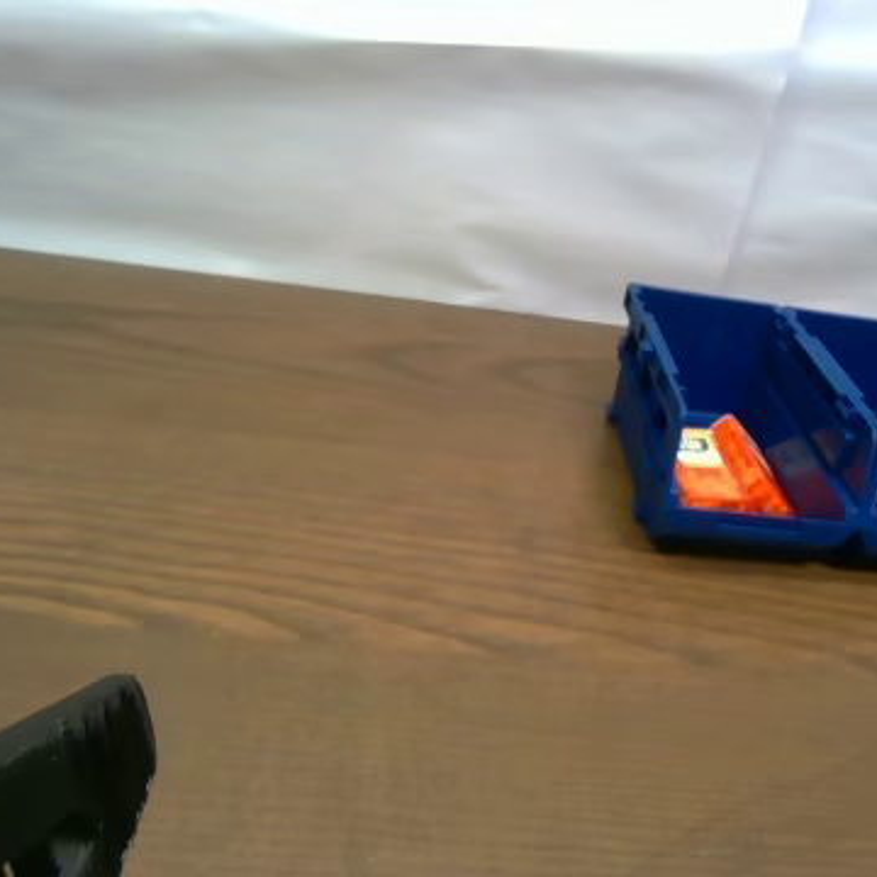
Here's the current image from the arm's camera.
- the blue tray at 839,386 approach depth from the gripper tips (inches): 12.0
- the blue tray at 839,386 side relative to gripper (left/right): right
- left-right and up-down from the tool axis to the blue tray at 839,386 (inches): 5.6 right and 3.1 down
